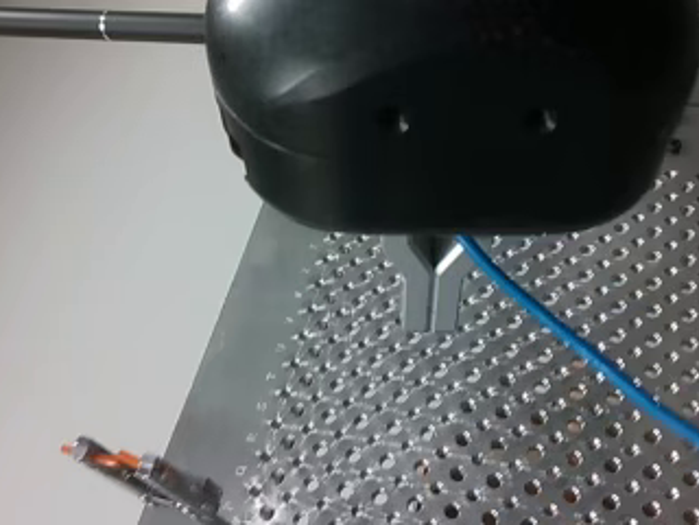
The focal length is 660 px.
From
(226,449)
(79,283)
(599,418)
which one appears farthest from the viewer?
(79,283)

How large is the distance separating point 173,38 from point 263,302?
0.373m

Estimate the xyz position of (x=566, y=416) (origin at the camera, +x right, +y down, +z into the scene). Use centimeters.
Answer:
(12.3, 8.7, 36.7)

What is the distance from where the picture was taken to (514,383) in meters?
0.383

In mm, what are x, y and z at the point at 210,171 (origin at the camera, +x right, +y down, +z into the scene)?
(-115, -75, 559)

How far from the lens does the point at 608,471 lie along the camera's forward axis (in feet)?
1.153

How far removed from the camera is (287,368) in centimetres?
41.6

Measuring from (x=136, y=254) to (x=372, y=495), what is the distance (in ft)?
0.900

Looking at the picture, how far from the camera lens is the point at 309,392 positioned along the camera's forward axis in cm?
40.3

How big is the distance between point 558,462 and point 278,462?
6.19 inches

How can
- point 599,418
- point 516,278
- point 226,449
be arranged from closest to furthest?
point 599,418, point 226,449, point 516,278

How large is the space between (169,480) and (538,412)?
0.221m

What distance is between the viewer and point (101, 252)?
0.536 meters

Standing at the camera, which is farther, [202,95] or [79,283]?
[202,95]

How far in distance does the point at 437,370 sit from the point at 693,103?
28.0 cm

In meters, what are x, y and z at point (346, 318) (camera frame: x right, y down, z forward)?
(-0.002, 0.036, 0.428)

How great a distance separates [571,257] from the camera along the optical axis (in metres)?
0.425

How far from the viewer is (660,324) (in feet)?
1.273

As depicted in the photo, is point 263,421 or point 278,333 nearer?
point 263,421

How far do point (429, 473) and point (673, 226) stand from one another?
226mm

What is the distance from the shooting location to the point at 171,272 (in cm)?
50.5

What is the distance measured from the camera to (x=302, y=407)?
1.315ft

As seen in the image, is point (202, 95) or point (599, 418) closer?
point (599, 418)
